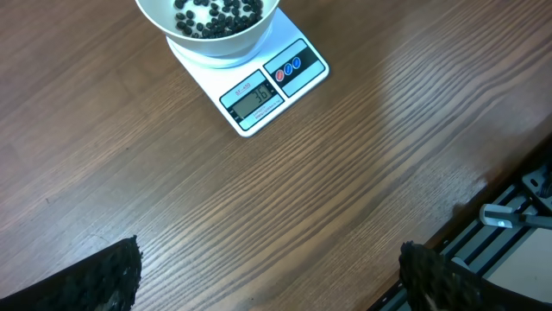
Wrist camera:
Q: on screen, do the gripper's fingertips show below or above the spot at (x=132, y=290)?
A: above
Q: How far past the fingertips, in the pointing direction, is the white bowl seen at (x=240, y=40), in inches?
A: 9.9 inches
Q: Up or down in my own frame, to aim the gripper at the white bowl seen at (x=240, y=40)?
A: up
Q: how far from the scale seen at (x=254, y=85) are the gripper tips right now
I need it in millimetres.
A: 297 millimetres
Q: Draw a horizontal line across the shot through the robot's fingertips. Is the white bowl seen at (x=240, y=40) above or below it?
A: above
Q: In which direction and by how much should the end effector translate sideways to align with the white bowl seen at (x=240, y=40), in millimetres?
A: left: 39 millimetres
